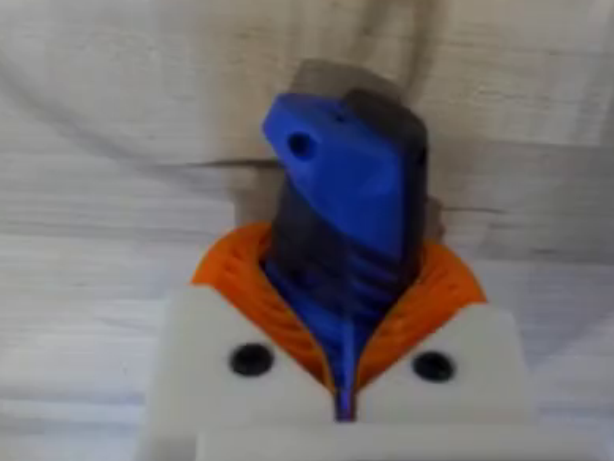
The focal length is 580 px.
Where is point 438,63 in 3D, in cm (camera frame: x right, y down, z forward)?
(3.9, -4.9, 16.8)

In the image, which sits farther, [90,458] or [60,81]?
[90,458]

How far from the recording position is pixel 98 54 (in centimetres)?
16.9

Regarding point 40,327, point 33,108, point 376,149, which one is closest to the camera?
point 376,149

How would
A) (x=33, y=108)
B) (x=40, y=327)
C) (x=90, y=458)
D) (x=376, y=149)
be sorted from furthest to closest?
(x=90, y=458) > (x=40, y=327) > (x=33, y=108) > (x=376, y=149)

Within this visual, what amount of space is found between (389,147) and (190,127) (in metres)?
0.064

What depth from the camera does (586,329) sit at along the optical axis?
0.740ft

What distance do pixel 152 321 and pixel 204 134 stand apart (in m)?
0.084

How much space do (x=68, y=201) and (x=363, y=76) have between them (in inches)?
4.22

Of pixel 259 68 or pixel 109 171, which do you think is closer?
pixel 259 68

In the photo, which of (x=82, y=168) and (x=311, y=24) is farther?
(x=82, y=168)

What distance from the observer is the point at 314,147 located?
0.522 feet

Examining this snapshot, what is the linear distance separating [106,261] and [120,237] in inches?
0.49

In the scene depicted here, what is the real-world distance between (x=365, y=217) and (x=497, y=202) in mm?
58

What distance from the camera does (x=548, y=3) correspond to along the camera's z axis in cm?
15.8

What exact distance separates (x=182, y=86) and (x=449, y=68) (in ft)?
0.262

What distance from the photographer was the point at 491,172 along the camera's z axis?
0.616ft

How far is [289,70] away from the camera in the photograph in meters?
0.170

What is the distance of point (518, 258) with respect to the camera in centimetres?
20.7

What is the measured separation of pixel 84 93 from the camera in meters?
0.176

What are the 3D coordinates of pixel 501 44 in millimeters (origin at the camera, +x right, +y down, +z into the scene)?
(56, -54, 165)

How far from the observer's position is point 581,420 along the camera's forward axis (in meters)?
0.256

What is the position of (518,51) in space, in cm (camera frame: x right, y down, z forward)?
(6.2, -5.3, 16.6)
